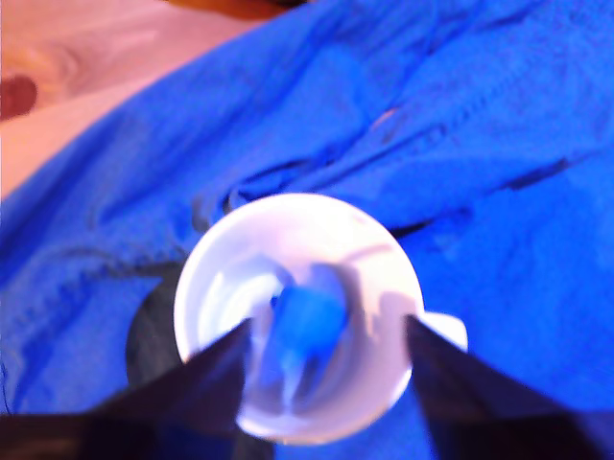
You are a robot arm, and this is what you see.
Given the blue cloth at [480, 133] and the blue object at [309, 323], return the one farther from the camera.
The blue cloth.
